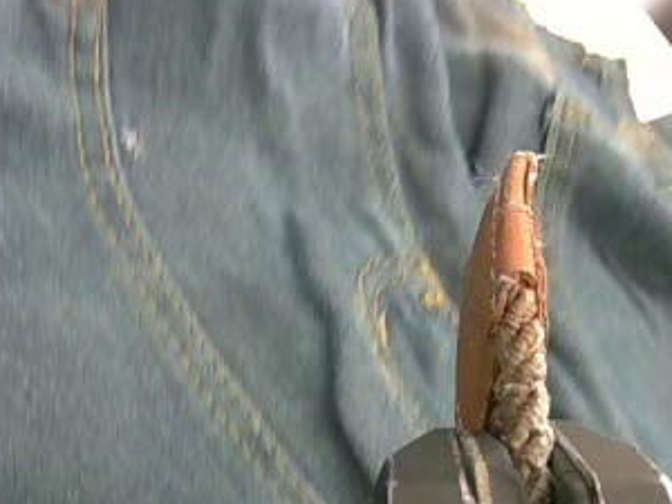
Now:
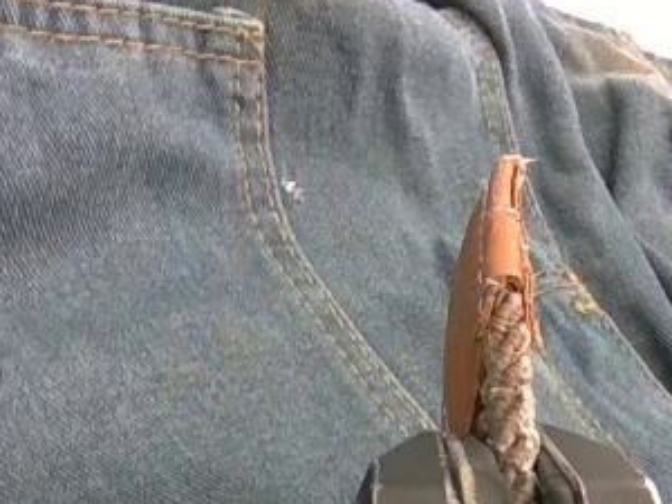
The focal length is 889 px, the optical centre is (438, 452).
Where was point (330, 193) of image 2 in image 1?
[176, 152]
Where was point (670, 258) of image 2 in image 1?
hidden
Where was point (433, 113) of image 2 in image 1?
[297, 67]
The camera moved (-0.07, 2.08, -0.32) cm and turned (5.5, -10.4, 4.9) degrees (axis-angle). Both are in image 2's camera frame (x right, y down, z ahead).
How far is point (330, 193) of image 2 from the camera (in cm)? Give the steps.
In image 1: (176, 152)
Lens distortion: small
With the camera's turn undone = (176, 152) rotated by (-5.5, 10.4, -4.9) degrees = (329, 269)
Parallax in y = 269 − 193 = 76 px
Pixels from centre = 269 − 452 = -183 px
Depth = (focal length × move down − pixels from centre × move ahead) ÷ parallax = (889 × 2.08 − (-183) × (-0.32)) ÷ 76 = (1849.12 − 58.56) ÷ 76 = 1790.56 ÷ 76 = 23.6 cm
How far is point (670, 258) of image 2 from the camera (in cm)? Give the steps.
In image 1: hidden, so can't triangulate
Estimated depth ≈ 30.6 cm
